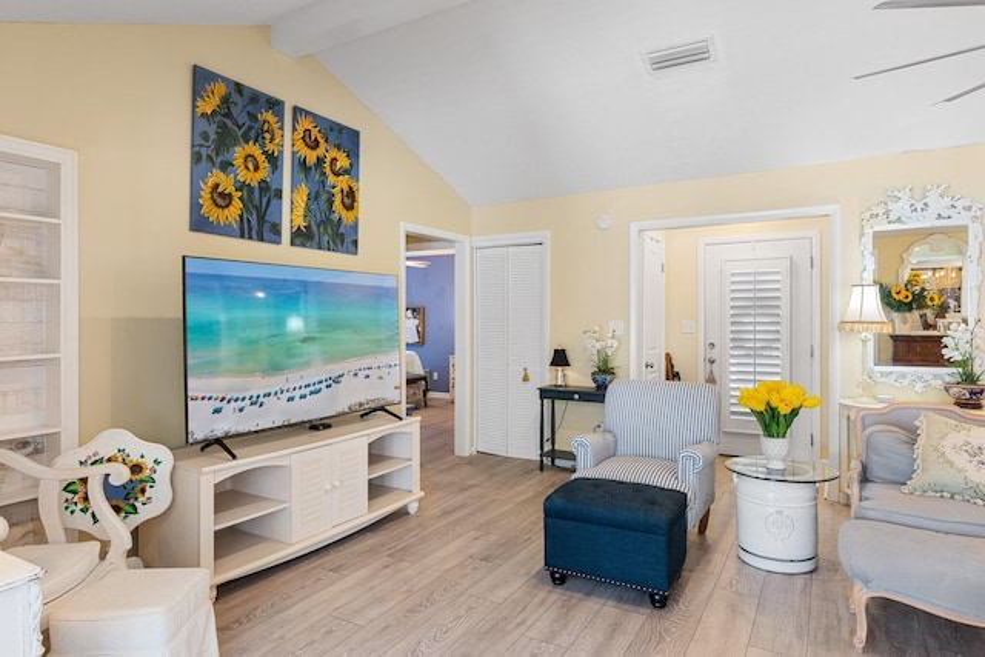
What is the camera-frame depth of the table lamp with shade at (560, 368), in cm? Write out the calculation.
Edges: (564, 348), (555, 383)
True size across the line of sight ≈ 32.8 cm
Size in pixels = √((564 − 555)² + (383 − 348)²) = 36 px
Focal length ≈ 560 px
Distance from the camera = focal length × true size ÷ size in pixels = 560 × 32.8 ÷ 36 = 510.2 cm
